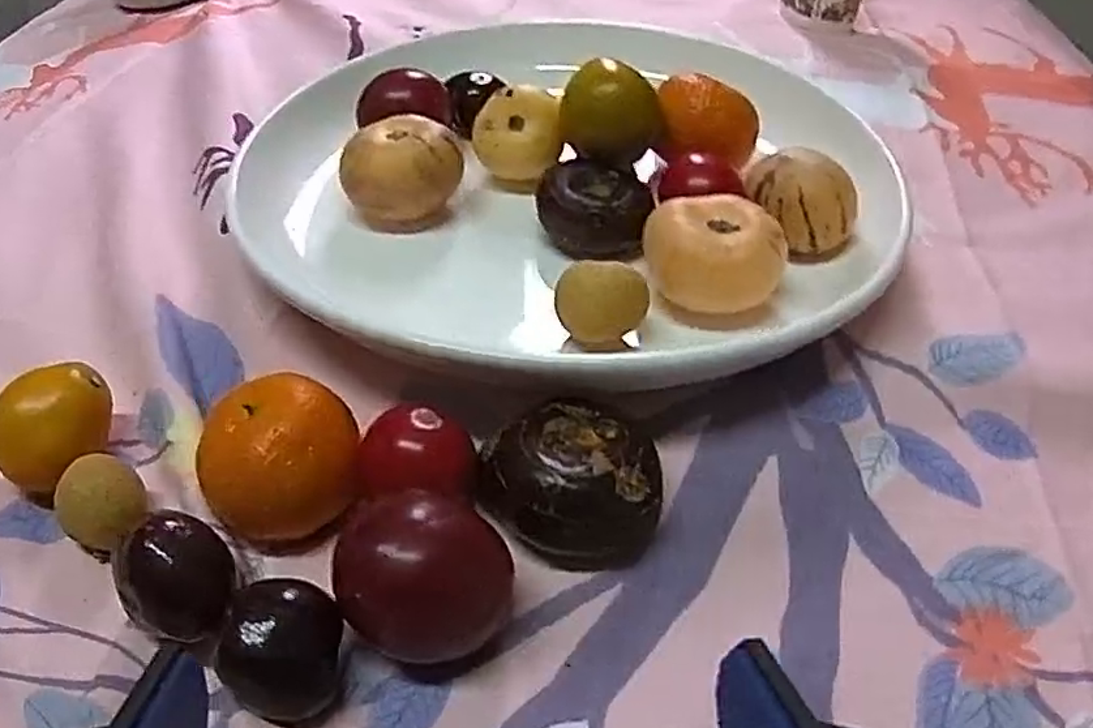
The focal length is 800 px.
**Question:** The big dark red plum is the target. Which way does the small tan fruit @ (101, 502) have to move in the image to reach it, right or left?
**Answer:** right

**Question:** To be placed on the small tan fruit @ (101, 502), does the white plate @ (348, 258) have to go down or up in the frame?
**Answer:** down

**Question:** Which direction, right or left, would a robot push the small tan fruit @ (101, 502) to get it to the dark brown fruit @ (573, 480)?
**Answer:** right

